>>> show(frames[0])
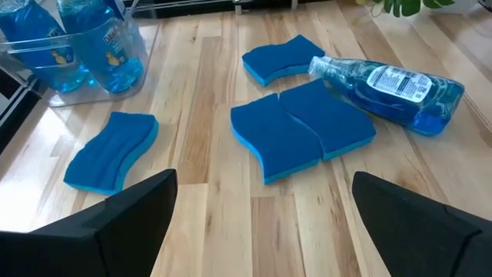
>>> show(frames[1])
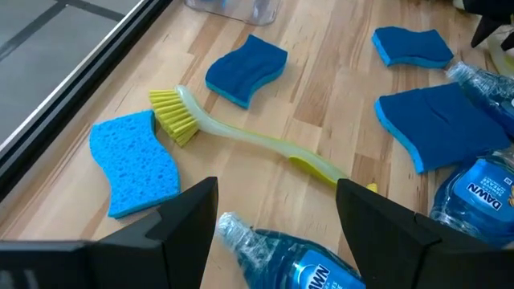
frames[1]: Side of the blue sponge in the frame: left.
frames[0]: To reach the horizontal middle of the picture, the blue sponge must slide right.
